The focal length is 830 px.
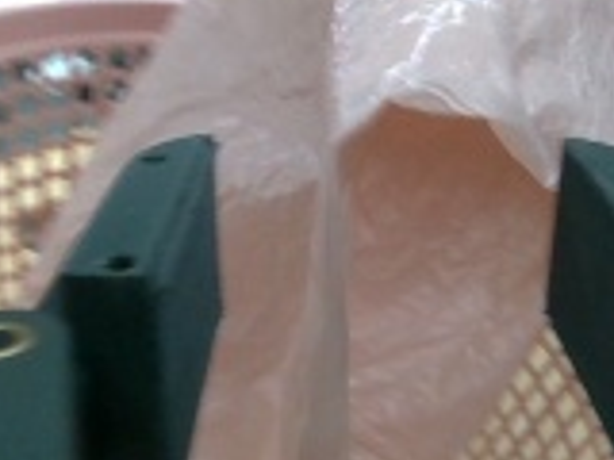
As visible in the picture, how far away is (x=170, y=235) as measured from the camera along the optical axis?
3.38 inches

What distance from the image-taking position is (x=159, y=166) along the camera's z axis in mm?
99

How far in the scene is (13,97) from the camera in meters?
0.279

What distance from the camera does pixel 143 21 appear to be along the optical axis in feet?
0.986

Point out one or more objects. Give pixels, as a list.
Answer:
- bag (424, 201)

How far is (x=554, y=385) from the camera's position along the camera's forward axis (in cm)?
27.7

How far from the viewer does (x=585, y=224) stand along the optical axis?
0.097 m
